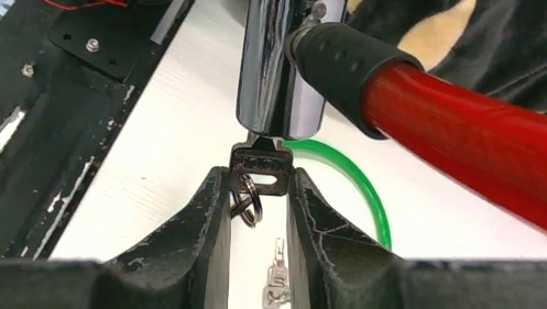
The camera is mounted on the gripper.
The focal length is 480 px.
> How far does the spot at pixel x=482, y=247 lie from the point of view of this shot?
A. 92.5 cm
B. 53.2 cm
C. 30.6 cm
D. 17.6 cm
B
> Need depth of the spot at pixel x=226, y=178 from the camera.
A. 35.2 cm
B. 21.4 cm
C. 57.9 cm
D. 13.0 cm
D
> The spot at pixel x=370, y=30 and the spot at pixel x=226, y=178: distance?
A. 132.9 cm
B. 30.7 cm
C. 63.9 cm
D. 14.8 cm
B
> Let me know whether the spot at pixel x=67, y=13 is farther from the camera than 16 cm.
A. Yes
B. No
A
